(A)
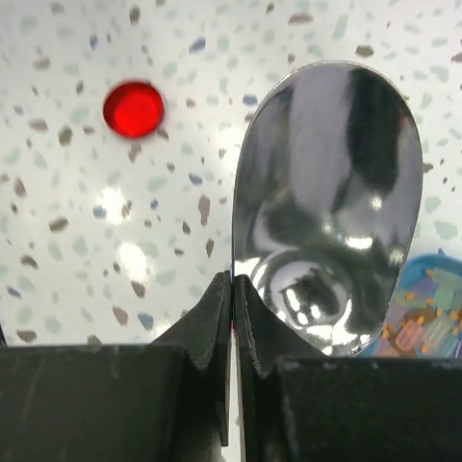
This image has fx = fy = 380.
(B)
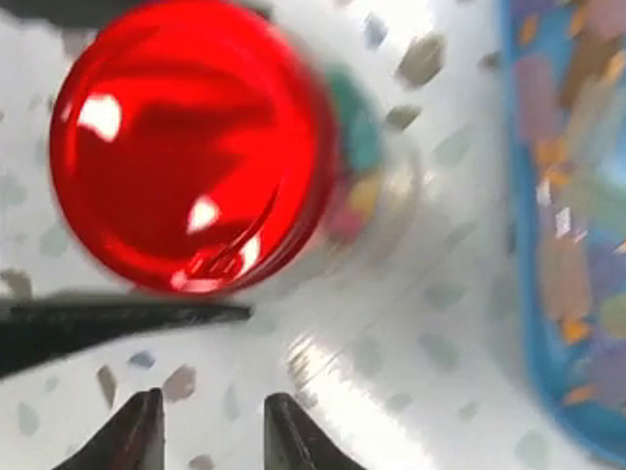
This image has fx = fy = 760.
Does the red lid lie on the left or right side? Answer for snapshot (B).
left
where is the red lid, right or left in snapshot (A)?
left
